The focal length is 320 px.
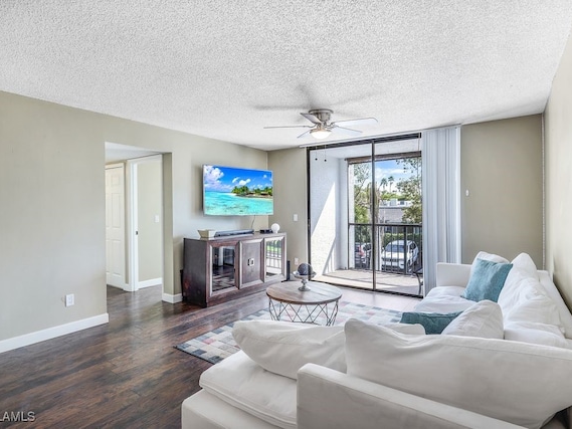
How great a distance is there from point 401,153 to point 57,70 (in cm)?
475

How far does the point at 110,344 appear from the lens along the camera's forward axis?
10.0 feet

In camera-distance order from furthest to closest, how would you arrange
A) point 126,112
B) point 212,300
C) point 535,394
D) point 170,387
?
point 212,300 → point 126,112 → point 170,387 → point 535,394

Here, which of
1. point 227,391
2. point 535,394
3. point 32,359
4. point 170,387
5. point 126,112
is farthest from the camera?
point 126,112

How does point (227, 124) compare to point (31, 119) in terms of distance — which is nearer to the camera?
point (31, 119)

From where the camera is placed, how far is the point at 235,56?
2.25 meters

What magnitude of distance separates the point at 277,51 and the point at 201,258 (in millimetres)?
2850

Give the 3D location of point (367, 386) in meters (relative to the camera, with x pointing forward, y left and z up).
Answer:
(1.00, -0.25, -0.54)

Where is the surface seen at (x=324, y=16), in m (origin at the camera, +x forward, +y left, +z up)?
(1.78, -0.21, 1.09)

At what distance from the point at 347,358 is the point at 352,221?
17.1ft

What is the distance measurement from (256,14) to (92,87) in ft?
6.06

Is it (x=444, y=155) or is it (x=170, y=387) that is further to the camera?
(x=444, y=155)

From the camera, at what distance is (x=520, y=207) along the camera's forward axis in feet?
12.4

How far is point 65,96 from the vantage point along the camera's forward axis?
305 centimetres

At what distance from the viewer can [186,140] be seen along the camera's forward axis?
4.56 m

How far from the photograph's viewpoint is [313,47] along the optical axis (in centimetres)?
212

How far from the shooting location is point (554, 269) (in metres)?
2.76

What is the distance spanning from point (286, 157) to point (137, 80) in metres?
3.34

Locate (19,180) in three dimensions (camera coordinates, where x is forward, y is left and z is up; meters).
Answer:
(3.01, 2.48, 0.32)

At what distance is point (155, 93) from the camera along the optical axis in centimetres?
297

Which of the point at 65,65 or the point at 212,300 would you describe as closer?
the point at 65,65

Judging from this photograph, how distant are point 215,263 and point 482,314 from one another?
11.5 feet

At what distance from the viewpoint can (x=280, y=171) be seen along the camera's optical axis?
5.84 metres
